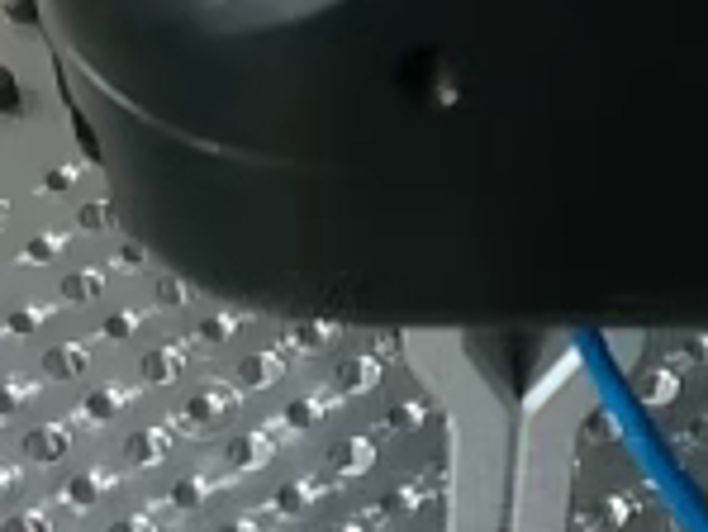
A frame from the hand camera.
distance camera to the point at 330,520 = 270 mm.
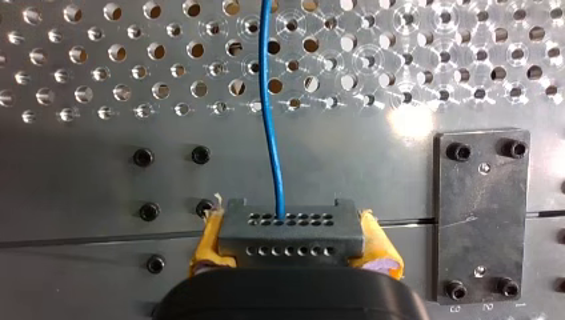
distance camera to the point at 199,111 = 214 mm.
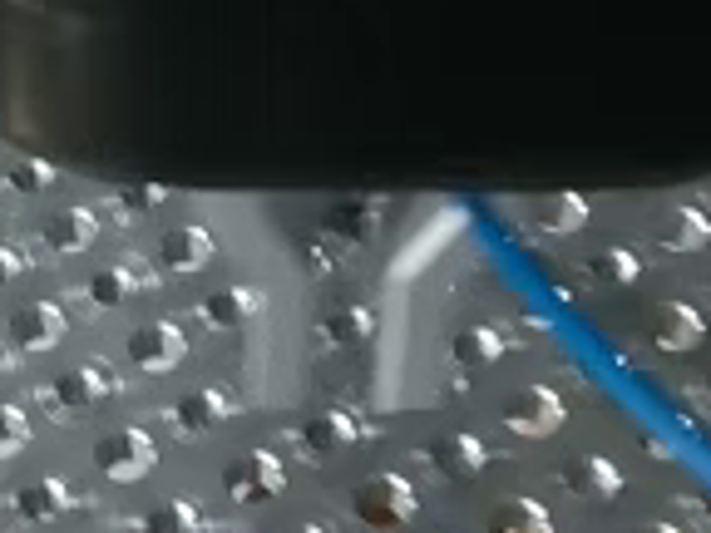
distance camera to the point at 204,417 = 235 mm.
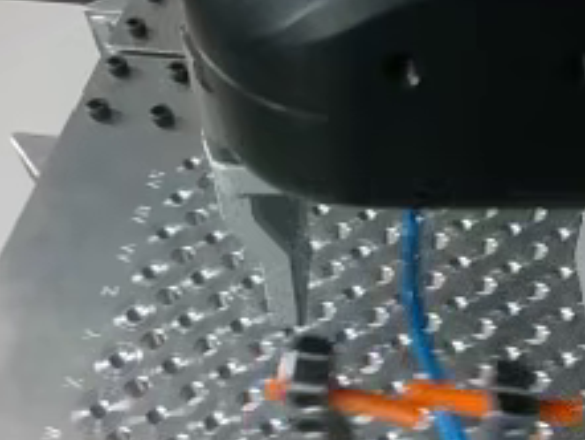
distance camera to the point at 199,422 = 279 mm.
